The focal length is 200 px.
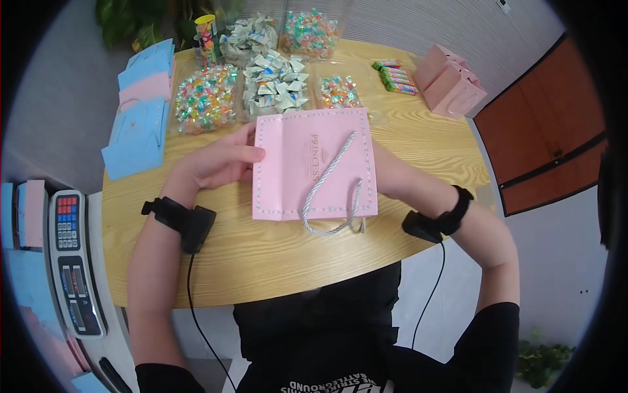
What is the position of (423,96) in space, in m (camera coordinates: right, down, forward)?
(0.328, -0.284, 0.442)

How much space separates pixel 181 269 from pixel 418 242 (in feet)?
1.349

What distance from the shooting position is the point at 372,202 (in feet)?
0.689

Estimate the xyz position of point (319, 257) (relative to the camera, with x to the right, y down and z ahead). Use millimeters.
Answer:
(21, 92, 300)

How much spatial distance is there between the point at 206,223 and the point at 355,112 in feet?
0.807

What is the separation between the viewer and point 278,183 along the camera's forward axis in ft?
0.786

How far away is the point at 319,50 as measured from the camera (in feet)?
1.217

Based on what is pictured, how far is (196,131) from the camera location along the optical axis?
11.72 inches

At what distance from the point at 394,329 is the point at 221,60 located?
2.550 ft

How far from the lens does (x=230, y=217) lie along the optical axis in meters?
0.293

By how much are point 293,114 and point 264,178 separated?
92mm

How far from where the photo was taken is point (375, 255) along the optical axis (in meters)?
0.321

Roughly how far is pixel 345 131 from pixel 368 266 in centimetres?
22.0

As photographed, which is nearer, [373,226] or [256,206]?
[256,206]

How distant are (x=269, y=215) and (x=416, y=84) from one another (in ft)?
1.778

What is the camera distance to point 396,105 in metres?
0.418

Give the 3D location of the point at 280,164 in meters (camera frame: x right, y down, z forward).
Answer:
(-0.031, -0.041, 0.243)

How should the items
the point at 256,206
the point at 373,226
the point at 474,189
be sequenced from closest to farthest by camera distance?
the point at 256,206 < the point at 373,226 < the point at 474,189

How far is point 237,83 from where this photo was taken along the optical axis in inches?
11.75

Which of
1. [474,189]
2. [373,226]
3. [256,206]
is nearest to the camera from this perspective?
[256,206]

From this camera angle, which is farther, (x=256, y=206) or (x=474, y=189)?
(x=474, y=189)

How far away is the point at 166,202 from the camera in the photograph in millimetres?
226
